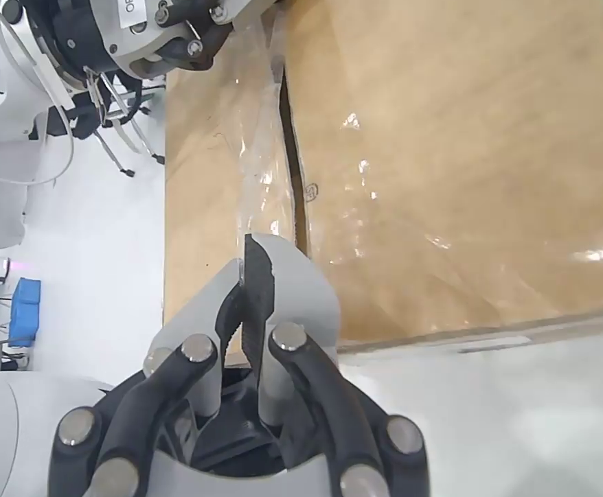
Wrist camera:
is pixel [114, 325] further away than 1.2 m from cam Yes.
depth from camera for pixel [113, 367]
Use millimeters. 1729 mm.
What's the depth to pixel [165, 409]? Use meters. 0.067 m.
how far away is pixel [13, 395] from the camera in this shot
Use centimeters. 38.5 cm.
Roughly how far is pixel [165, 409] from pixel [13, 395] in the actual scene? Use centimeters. 52.2 cm.
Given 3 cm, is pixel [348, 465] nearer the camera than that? No.
